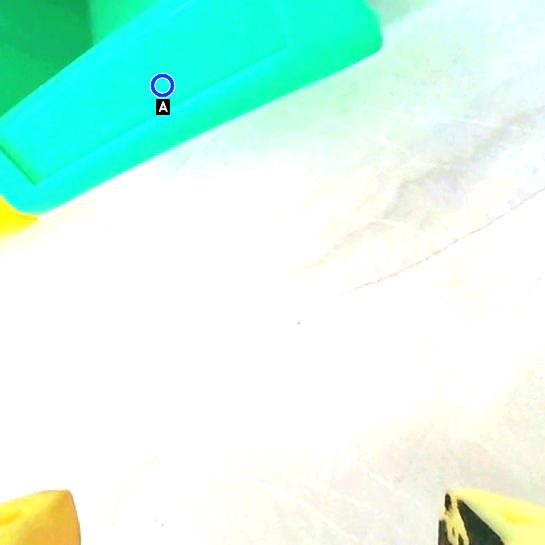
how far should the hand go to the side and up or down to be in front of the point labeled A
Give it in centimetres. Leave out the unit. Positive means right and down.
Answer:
(-2.2, -6.6)
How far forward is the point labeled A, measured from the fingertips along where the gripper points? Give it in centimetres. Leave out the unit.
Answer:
6.4
